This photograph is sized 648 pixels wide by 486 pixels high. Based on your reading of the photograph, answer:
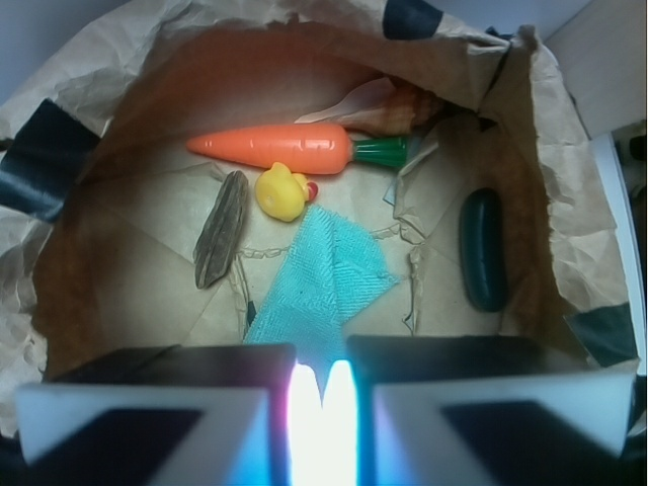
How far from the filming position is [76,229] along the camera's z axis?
0.614 ft

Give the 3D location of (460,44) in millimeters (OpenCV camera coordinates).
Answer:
(56, -76, 118)

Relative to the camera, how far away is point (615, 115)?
7.14 inches

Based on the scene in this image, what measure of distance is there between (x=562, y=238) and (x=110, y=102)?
167 mm

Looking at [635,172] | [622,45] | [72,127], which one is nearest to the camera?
[72,127]

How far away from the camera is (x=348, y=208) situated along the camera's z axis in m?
0.21

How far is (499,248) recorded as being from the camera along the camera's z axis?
192 millimetres

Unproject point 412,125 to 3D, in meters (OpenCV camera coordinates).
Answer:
(0.059, -0.069, 0.186)

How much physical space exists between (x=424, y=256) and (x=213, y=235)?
129 mm

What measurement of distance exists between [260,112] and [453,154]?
12.0cm

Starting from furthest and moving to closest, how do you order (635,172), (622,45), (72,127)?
(635,172) > (622,45) > (72,127)

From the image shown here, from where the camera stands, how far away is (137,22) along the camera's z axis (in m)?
0.11

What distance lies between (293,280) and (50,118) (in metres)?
0.13

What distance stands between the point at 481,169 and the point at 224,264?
0.543 feet

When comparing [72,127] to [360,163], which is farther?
[360,163]

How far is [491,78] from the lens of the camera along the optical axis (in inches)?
5.08

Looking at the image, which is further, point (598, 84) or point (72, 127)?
point (598, 84)

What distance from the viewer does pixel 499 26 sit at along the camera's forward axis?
0.22 m

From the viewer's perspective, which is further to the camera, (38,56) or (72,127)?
(38,56)

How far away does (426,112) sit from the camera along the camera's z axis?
18.7cm

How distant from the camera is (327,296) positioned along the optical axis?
184 mm

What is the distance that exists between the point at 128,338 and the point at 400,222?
0.585 feet

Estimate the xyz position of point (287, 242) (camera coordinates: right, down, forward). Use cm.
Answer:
(-1.3, -0.3, 20.2)
